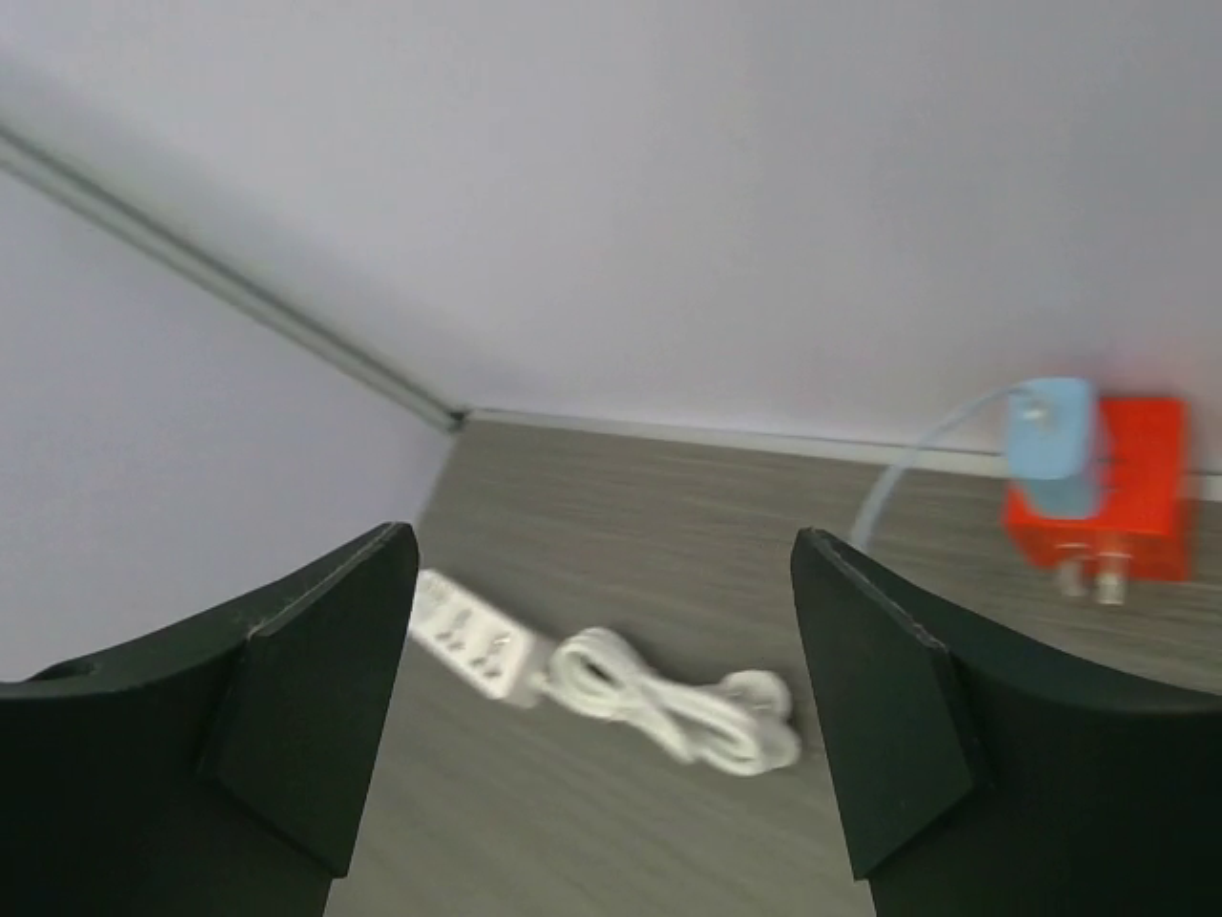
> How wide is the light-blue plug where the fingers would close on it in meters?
That'd be about 0.039 metres.
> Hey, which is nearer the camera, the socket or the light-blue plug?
The light-blue plug, I think.
